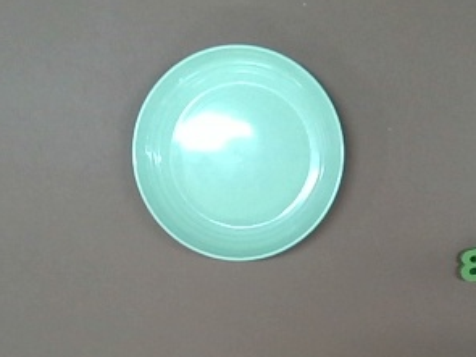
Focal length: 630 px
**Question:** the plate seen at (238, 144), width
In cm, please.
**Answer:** It's about 19.8 cm across.

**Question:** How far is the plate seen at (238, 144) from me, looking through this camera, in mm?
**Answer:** 604 mm, roughly.

